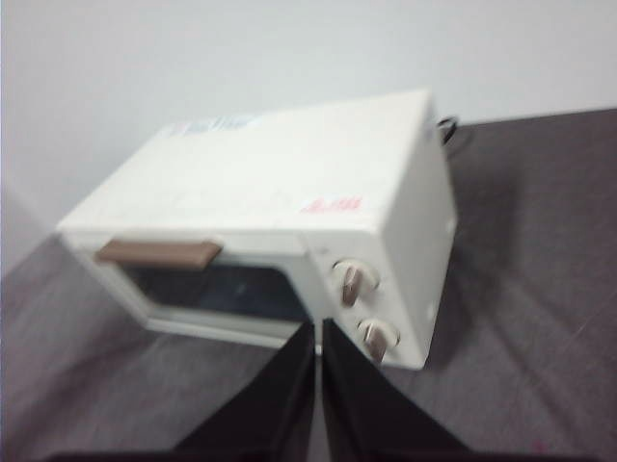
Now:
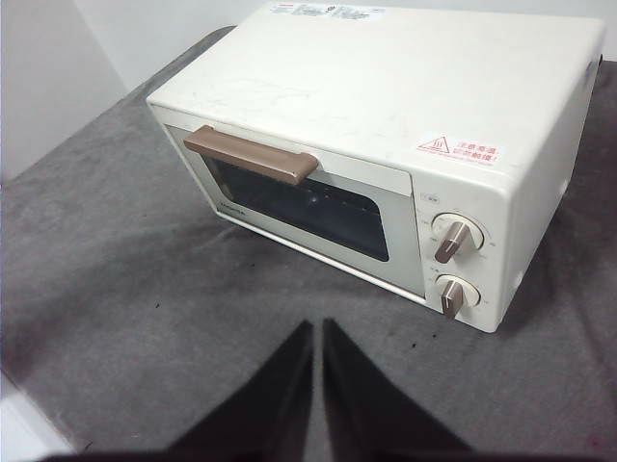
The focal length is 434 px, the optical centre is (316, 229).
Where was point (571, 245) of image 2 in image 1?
[474, 274]
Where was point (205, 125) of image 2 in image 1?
[115, 236]
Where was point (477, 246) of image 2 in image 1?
[375, 284]
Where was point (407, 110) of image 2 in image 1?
[289, 184]
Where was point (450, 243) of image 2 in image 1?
[348, 287]
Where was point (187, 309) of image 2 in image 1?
[128, 430]
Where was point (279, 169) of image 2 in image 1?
[186, 259]
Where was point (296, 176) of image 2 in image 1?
[202, 260]
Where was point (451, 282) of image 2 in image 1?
[369, 326]
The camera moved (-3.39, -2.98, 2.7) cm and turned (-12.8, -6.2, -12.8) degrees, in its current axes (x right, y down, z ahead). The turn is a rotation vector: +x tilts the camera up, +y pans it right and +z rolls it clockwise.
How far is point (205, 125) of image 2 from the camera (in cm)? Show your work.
Match in image 1: (115, 236)
Lens distortion: small
Without the rotation = (115, 236) rotated by (12.8, 6.2, 12.8) degrees = (178, 101)
Shift in x = 178 − 205 = -27 px
Pixels from centre = 178 − 316 = -138 px
Depth = (focal length × move right − pixels from centre × move ahead) / shift = (434 × (-3.39) − (-138) × 2.7) / (-27) = (-1471.26 − (-372.6)) / (-27) = -1098.66 / (-27) = 40.7 cm
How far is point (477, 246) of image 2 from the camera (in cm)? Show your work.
Match in image 1: (375, 284)
Lens distortion: small
Without the rotation = (375, 284) rotated by (12.8, 6.2, 12.8) degrees = (420, 205)
Shift in x = 420 − 477 = -57 px
Pixels from centre = 420 − 316 = 104 px
Depth = (focal length × move right − pixels from centre × move ahead) / shift = (434 × (-3.39) − 104 × 2.7) / (-57) = (-1471.26 − 280.8) / (-57) = -1752.06 / (-57) = 30.7 cm
